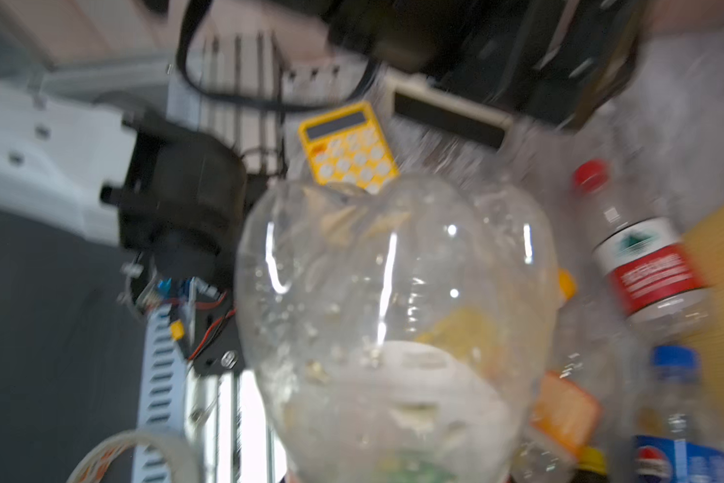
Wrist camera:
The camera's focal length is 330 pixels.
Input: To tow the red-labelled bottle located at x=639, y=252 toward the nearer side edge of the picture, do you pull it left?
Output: no
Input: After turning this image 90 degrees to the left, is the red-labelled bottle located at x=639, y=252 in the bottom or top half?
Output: top
